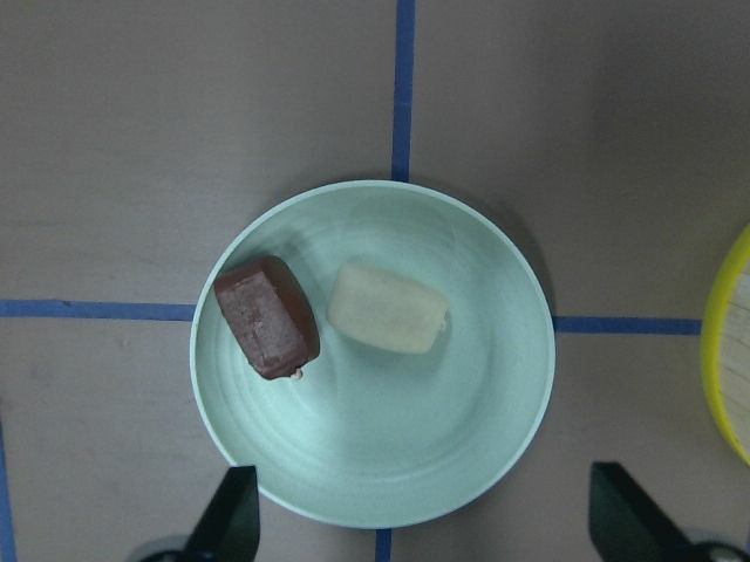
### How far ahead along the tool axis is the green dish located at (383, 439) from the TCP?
Roughly 16.2 cm ahead of the tips.

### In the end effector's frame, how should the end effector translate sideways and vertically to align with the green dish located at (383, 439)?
The gripper should go 0.9 cm left and 5.5 cm down.

